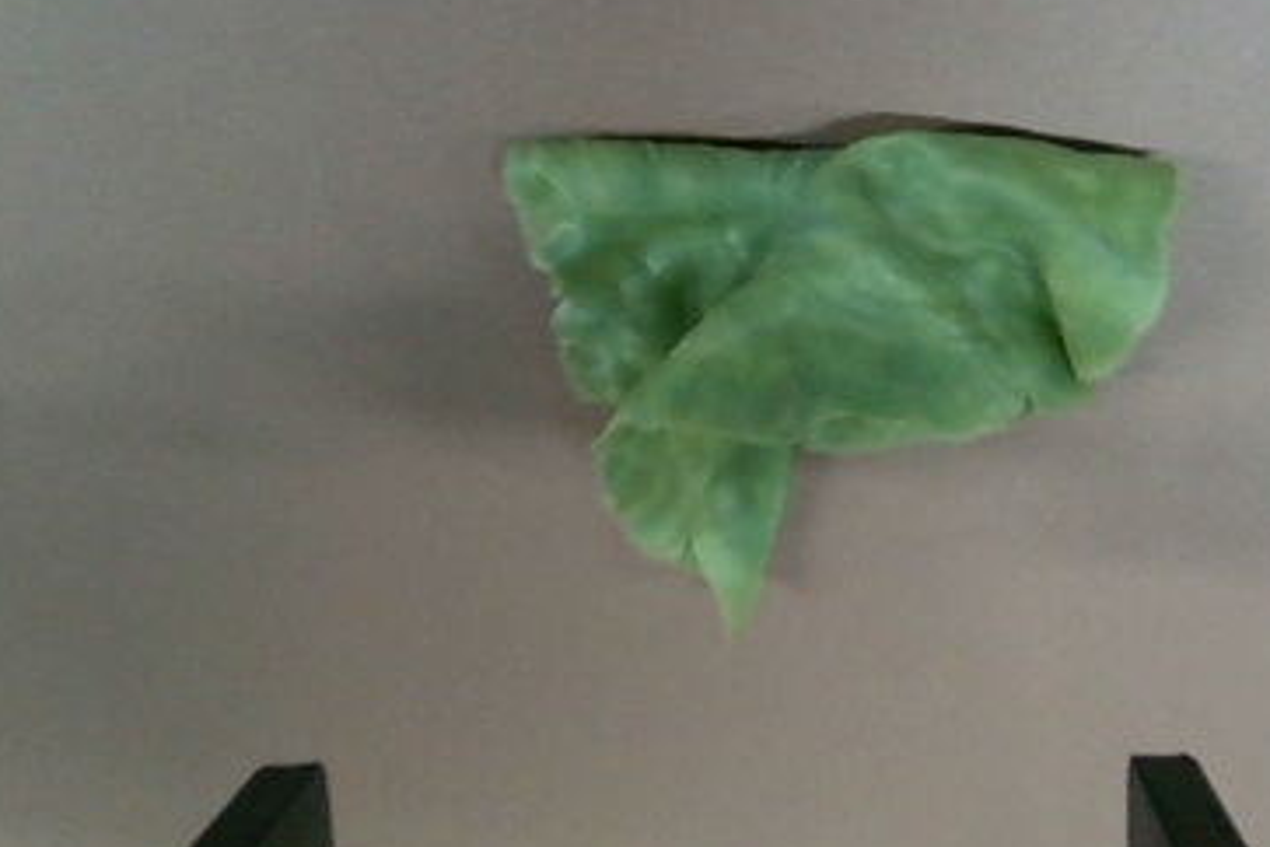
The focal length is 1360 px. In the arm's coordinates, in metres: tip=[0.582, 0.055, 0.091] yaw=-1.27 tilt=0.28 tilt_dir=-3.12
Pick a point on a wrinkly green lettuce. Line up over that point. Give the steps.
Wrinkly green lettuce: at (897, 288)
Going straight down, the gripper lands at: (794, 442)
Offset right in the picture ≈ 0.019 m
Offset up in the picture ≈ 0.034 m
Picture right, in the arm's axes = (cos(yaw), sin(yaw)) = (cos(-1.27), sin(-1.27)) = (0.296, -0.955)
Picture up, in the arm's axes = (-sin(yaw), cos(yaw)) = (0.955, 0.296)
Move = offset right * picture right + offset up * picture up = 0.019 * (0.296, -0.955) + 0.034 * (0.955, 0.296) = (0.038, -0.008) m
Target = tip + move = (0.582, 0.055) + (0.038, -0.008) = (0.620, 0.047) m
Length of the move = sqrt(0.038^2 + (-0.008)^2) = 0.039 m
Lined up before the move (within 0.02 m)? 0.039 >= 0.02, so no
